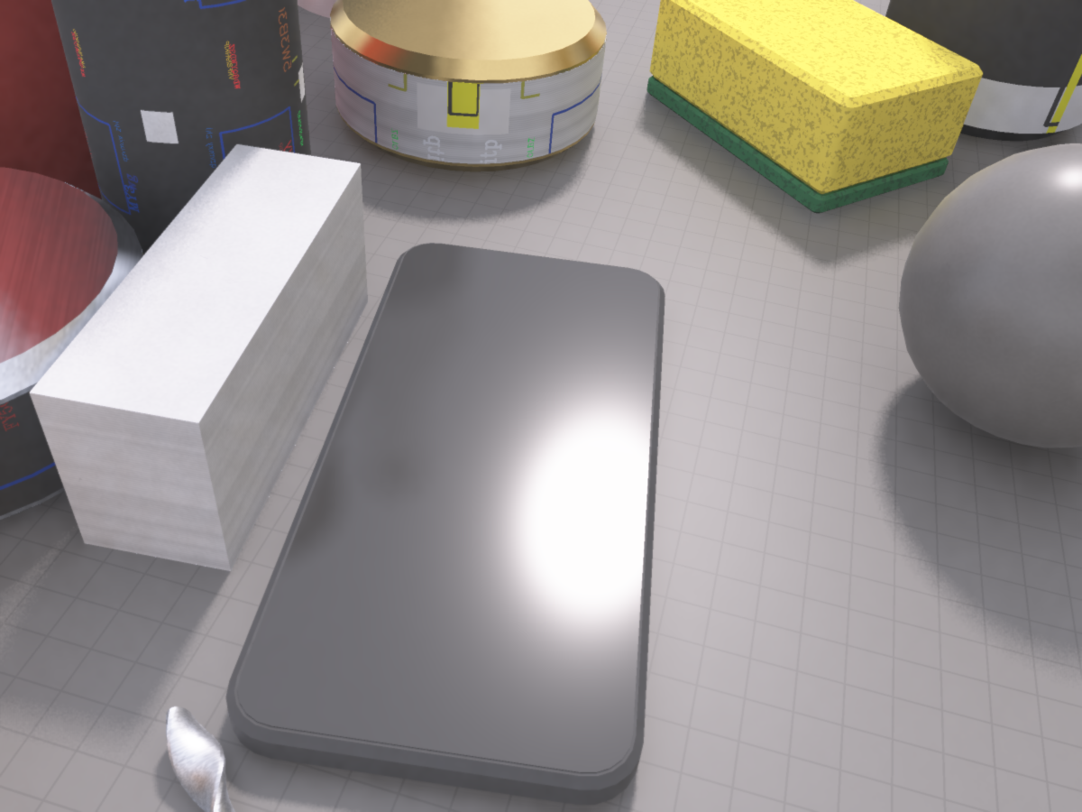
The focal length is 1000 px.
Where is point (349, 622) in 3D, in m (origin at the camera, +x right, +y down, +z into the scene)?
(-0.033, 0.037, 0.174)

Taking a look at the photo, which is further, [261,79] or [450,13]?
[450,13]

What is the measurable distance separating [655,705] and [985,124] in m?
0.253

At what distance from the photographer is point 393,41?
0.934ft

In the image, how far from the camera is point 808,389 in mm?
241

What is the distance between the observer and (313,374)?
21.9 centimetres

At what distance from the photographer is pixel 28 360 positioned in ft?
0.585

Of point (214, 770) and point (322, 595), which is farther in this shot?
point (322, 595)

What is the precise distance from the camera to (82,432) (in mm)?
170

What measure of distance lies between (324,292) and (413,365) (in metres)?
0.025

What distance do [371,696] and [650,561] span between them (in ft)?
0.190

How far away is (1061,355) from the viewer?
0.193m

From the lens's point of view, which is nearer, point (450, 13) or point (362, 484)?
point (362, 484)

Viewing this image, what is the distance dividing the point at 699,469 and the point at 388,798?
9.6 cm

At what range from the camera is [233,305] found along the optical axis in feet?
0.611

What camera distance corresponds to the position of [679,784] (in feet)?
0.542

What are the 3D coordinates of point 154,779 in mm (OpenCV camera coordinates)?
(-61, 59, 159)
